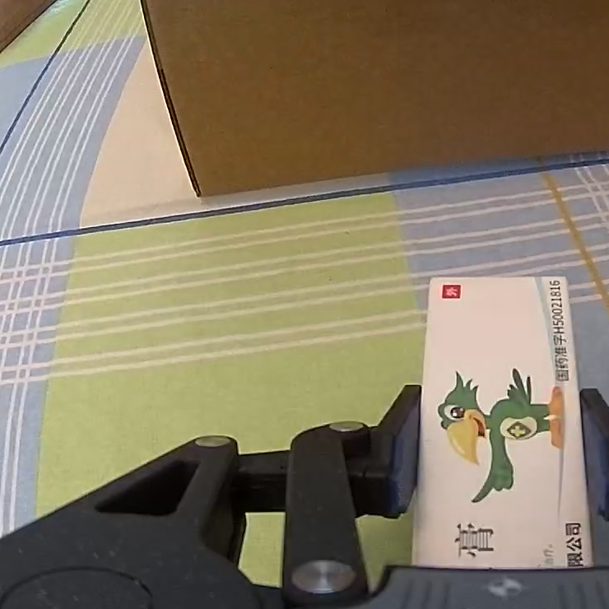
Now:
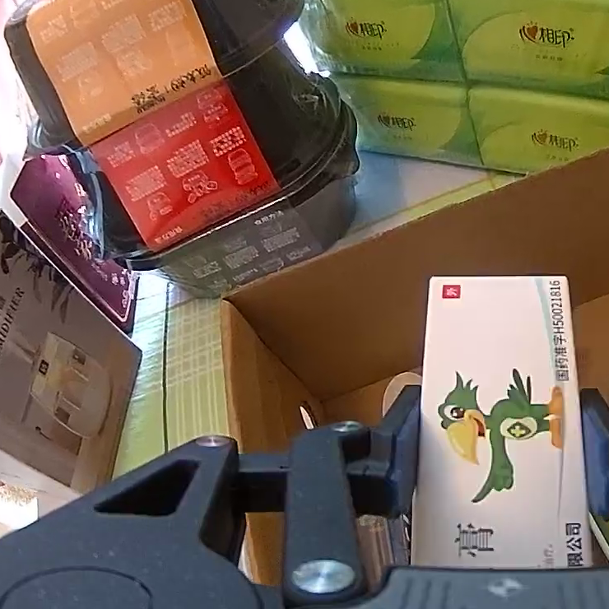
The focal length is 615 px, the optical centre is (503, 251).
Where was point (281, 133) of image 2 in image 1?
out of view
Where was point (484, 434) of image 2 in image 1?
moved
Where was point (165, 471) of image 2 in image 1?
on the gripper
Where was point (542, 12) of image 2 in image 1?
out of view
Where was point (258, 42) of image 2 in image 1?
out of view
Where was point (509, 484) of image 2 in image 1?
moved
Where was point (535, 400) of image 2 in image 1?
moved
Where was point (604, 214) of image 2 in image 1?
out of view
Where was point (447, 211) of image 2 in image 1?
out of view
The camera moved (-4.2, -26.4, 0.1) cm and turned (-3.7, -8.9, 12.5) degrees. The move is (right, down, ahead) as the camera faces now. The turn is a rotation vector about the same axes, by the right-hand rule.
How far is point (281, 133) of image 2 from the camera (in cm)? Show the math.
In image 1: out of view, so can't triangulate
Estimated depth ≈ 36.7 cm
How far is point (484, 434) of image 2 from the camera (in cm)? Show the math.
In image 1: it moved, so can't triangulate
Estimated depth ≈ 13.4 cm
